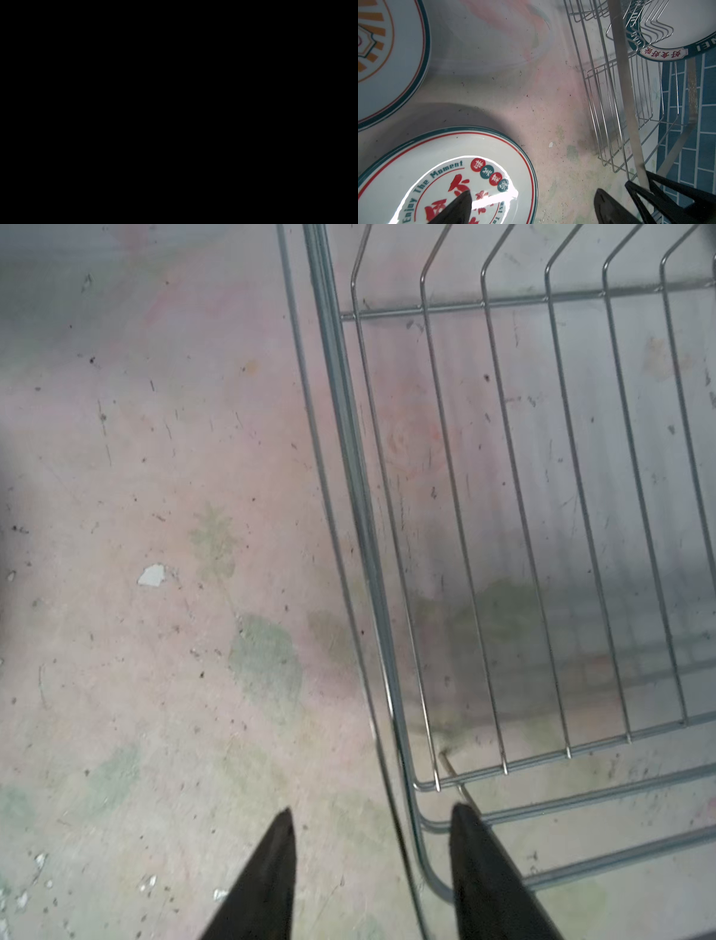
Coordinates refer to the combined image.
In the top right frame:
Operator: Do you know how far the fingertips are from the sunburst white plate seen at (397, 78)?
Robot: approximately 6.1 inches
